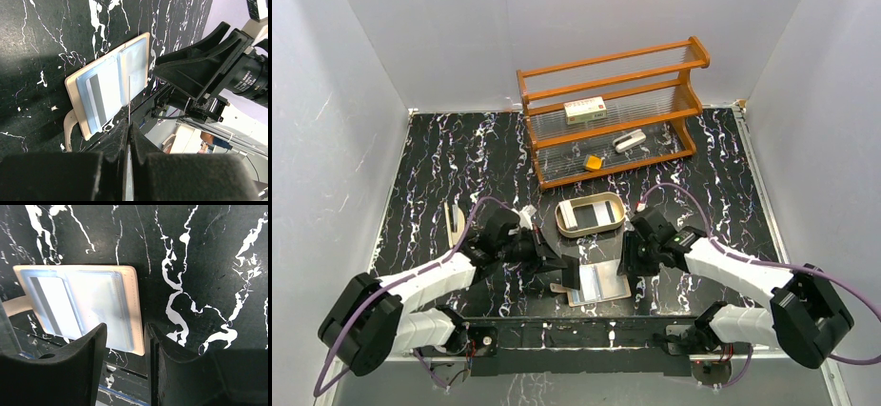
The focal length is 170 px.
how much to nudge the hand left or right for the wallet seen at (59, 305)
Report lengths in inches.
The left-right offset of the wallet seen at (59, 305) with respect to the end effector is 3.2 in to the left.
What's the range from the camera to the wallet seen at (59, 305), in inches?
From the viewpoint of this photo, the wallet seen at (59, 305) is 7.8 in away.
